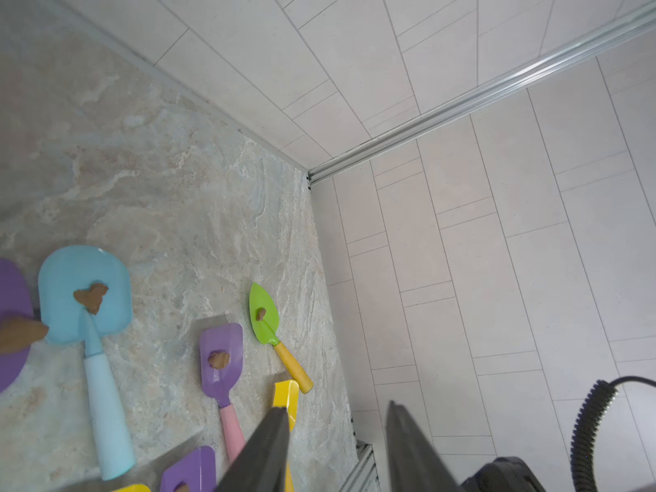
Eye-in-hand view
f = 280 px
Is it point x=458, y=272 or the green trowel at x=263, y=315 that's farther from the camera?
point x=458, y=272
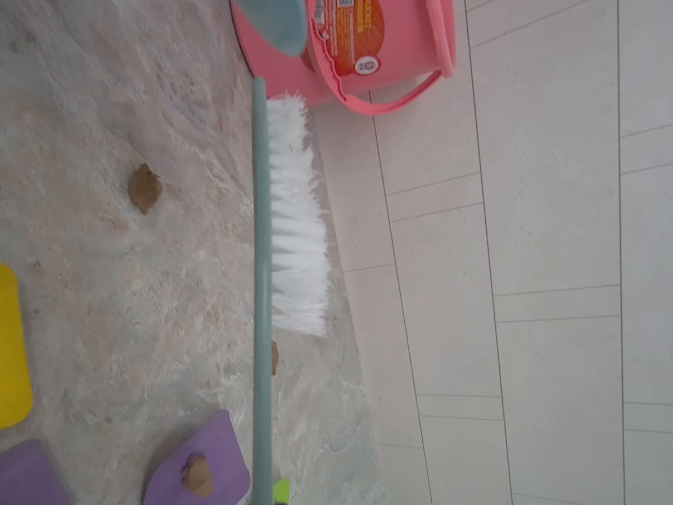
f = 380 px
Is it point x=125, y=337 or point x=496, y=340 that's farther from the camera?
point x=496, y=340
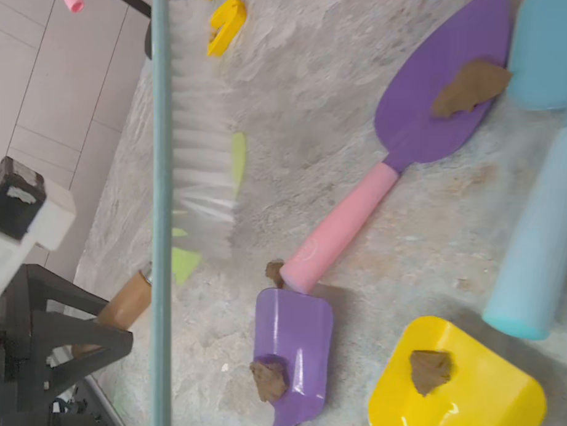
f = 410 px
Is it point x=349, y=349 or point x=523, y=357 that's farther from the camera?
point x=349, y=349
